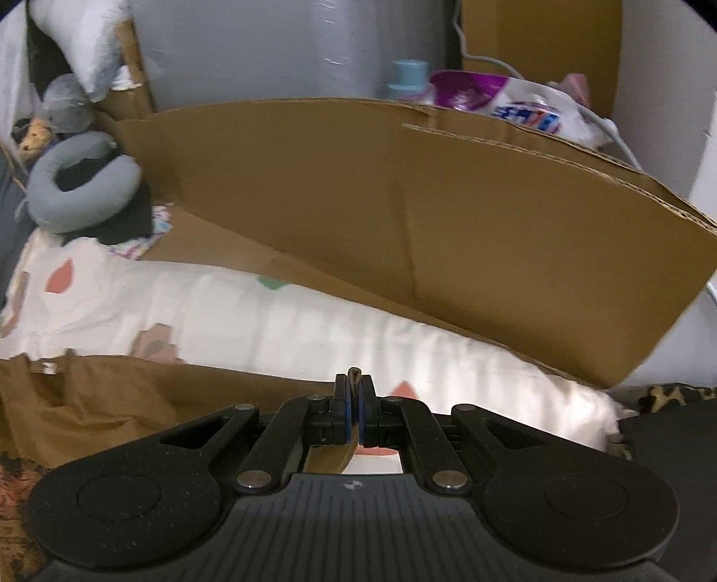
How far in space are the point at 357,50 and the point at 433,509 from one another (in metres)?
0.42

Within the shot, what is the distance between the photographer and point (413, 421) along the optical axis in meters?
0.08

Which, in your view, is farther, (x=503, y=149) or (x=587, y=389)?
(x=587, y=389)

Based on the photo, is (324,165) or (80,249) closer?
(324,165)

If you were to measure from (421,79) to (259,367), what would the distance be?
0.36 m

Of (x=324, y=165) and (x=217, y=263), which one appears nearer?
(x=324, y=165)

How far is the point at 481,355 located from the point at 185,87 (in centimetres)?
58.0

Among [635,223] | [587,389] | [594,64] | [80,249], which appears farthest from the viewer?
[80,249]

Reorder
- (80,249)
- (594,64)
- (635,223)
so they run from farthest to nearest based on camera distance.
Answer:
(80,249), (594,64), (635,223)

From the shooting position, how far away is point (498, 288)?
27.2 centimetres

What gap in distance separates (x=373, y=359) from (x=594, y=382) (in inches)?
8.95

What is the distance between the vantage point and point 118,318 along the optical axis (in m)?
0.39

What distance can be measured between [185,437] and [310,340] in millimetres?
271

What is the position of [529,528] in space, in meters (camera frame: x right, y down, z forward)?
(0.028, 0.037, 0.038)

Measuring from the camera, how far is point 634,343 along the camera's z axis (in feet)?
0.68

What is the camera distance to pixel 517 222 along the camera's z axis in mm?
214

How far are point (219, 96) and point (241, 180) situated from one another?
13.9 centimetres

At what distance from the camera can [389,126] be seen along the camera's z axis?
25.5cm

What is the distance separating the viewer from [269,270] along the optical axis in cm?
46.2

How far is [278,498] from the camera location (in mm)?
49

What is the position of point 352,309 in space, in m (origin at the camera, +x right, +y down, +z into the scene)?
(-0.002, 0.015, 0.360)

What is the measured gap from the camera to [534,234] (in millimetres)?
211

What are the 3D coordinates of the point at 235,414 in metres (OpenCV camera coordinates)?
(-0.031, 0.031, 0.079)
